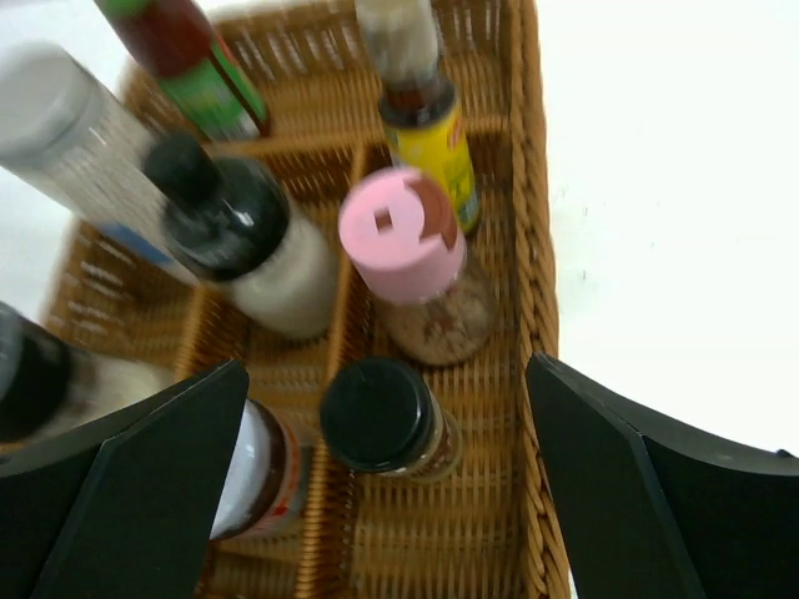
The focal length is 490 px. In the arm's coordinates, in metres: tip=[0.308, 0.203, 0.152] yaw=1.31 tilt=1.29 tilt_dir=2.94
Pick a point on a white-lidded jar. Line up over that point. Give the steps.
White-lidded jar: pixel (70, 140)
Going straight down, the gripper lands at: (402, 386)
Offset right in the image: about -0.140 m
Offset up in the image: about 0.111 m
Image right, in the arm's axes = (cos(yaw), sin(yaw)) = (cos(1.31), sin(1.31)) = (0.258, 0.966)
Image up, in the arm's axes = (-sin(yaw), cos(yaw)) = (-0.966, 0.258)
Move = offset right * image right + offset up * image up = -0.140 * (0.258, 0.966) + 0.111 * (-0.966, 0.258) = (-0.143, -0.107) m
New position = tip + move = (0.308, 0.203) + (-0.143, -0.107) = (0.165, 0.096) m
Distance to move = sqrt((-0.143)^2 + (-0.107)^2) = 0.179 m
Lined up already (within 0.02 m)? 0.179 >= 0.02, so no
